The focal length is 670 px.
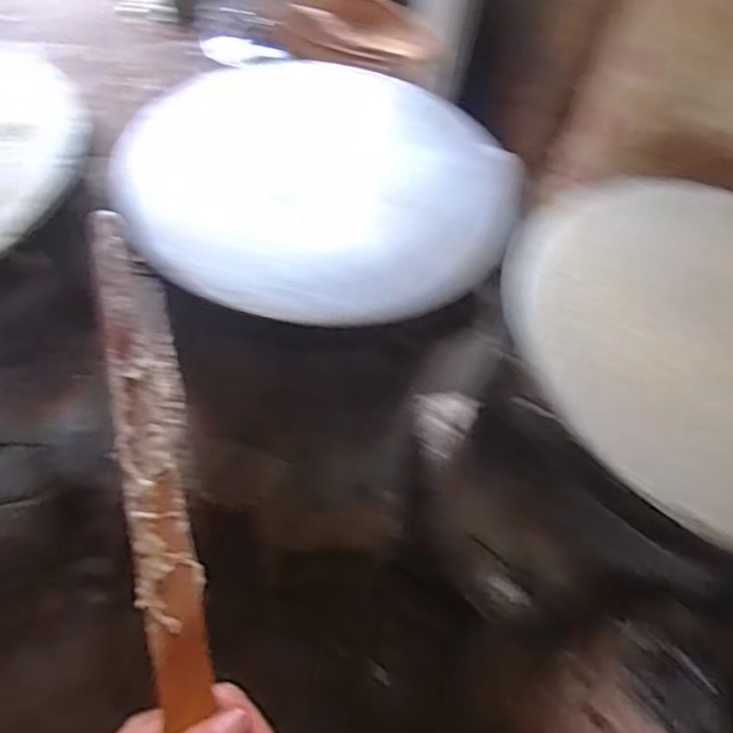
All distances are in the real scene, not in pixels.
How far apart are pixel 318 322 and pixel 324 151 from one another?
0.210m

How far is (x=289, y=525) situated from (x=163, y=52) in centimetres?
169.2

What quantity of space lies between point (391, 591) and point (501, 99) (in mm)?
892

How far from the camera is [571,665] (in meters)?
0.707

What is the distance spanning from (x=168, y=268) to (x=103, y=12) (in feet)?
6.011

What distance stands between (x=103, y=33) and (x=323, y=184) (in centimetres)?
170.2

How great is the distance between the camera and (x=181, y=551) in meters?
0.361

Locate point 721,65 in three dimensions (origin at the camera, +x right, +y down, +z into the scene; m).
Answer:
(0.430, -0.369, 0.779)

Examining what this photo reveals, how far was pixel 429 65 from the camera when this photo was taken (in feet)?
4.963

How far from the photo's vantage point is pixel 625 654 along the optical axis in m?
0.646

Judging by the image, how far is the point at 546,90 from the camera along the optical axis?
1.151m

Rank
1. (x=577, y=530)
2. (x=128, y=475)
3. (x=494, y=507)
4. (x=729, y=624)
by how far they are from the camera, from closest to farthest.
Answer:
1. (x=128, y=475)
2. (x=729, y=624)
3. (x=577, y=530)
4. (x=494, y=507)

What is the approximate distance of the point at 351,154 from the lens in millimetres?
716

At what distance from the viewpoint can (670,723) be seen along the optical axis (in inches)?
24.55

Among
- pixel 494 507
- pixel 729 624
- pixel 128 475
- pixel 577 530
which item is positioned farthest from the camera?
pixel 494 507

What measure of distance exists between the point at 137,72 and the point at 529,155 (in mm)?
1281

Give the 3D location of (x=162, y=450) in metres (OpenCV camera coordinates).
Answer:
(-0.112, 0.042, 0.371)

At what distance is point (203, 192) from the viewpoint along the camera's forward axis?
2.126 ft

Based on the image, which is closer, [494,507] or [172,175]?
[172,175]

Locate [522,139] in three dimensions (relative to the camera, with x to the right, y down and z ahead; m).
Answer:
(0.297, -0.439, 1.232)

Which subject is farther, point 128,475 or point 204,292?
point 204,292

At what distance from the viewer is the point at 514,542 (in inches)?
30.43

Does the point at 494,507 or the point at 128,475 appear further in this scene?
the point at 494,507
